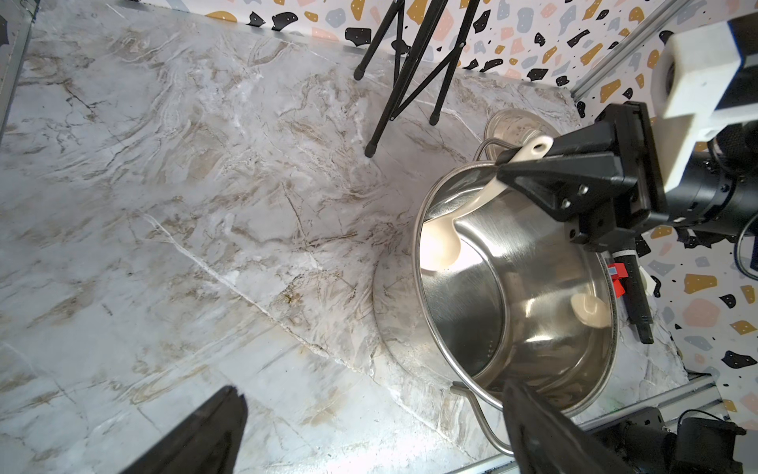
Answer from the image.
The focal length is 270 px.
<question>Does the pot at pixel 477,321 appear on the right-hand side relative to the gripper?
Options: No | Yes</question>
<answer>Yes</answer>
<question>How far is it, along the gripper's heading, from the fingertips to the spoon at pixel 438,229?
Options: 39.9 cm | 63.3 cm | 25.1 cm | 100.4 cm</question>
<answer>25.1 cm</answer>
<question>Estimate how much forward motion is left before the fingertips draw even with the pot.
Options: 16.1 cm | 83.0 cm | 27.8 cm | 48.0 cm</question>
<answer>27.8 cm</answer>
